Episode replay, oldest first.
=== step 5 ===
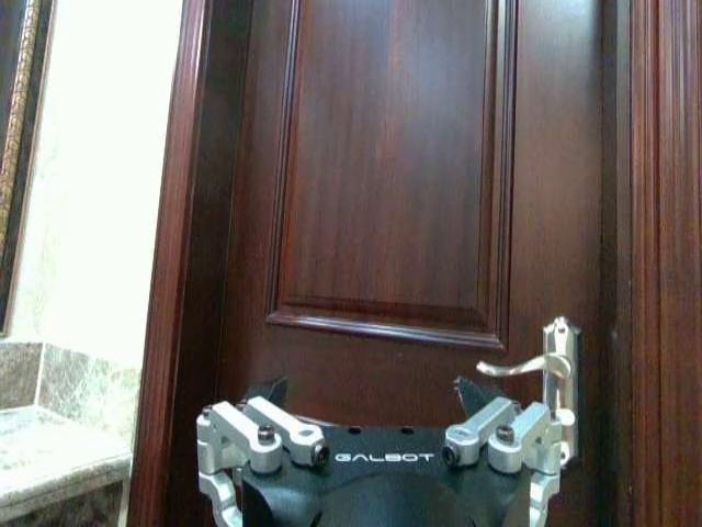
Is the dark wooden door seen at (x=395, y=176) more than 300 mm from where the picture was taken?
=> Yes
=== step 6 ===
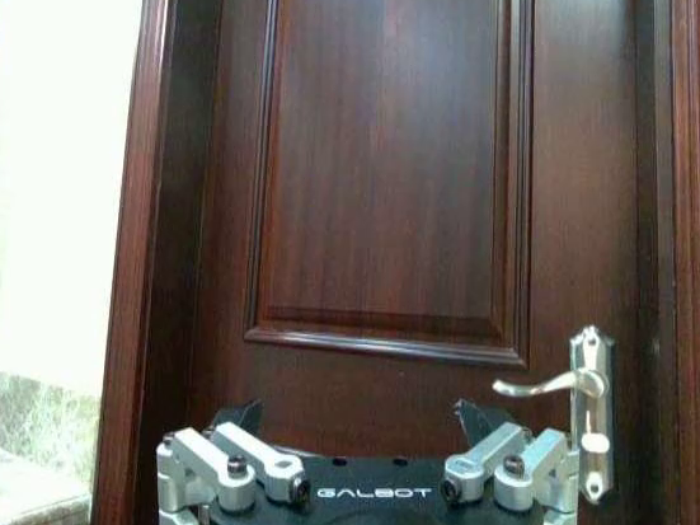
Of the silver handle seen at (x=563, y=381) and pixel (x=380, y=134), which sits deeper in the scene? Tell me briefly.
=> My answer is pixel (x=380, y=134).
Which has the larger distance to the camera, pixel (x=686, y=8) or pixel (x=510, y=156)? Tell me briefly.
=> Looks like pixel (x=510, y=156).
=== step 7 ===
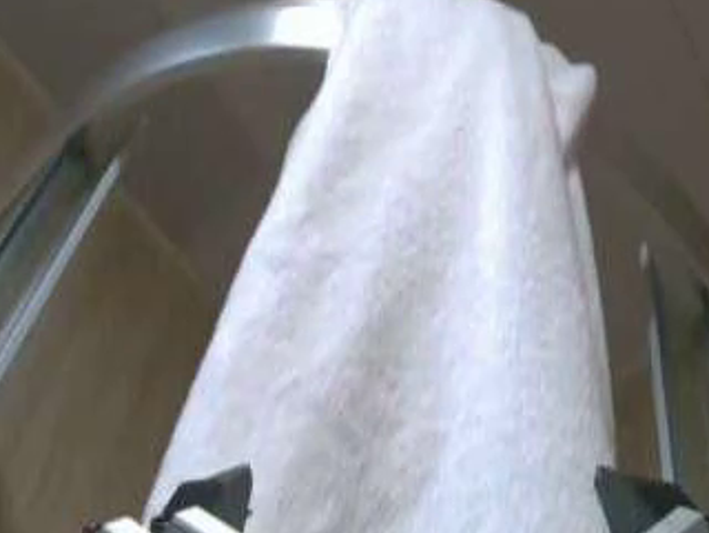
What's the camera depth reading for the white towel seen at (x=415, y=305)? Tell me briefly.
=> The white towel seen at (x=415, y=305) sits about 385 mm away.
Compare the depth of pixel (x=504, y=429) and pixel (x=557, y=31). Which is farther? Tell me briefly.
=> Probably pixel (x=557, y=31).
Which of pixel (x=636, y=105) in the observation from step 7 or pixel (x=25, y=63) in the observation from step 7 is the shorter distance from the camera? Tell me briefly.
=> Pixel (x=636, y=105) in the observation from step 7 is closer to the camera.
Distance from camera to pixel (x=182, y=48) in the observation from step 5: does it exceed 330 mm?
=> Yes
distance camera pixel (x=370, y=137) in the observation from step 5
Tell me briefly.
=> Pixel (x=370, y=137) in the observation from step 5 sits about 648 mm away.
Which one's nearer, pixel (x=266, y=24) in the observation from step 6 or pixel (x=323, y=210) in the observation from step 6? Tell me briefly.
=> The nearer one is pixel (x=323, y=210) in the observation from step 6.
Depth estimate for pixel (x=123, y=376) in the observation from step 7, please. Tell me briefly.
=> It's roughly 1206 mm from the lens.
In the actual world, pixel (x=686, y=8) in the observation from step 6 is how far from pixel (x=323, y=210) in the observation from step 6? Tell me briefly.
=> Roughly 457 mm in a straight line.
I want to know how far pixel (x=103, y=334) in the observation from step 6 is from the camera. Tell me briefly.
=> About 707 mm.
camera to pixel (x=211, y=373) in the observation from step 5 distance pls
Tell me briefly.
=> I'd say 727 mm.
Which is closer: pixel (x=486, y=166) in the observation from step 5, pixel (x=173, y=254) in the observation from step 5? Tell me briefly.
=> The nearer one is pixel (x=486, y=166) in the observation from step 5.
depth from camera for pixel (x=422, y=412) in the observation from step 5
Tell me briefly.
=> Roughly 550 mm.
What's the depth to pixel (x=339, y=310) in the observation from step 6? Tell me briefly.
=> Roughly 627 mm from the viewpoint.
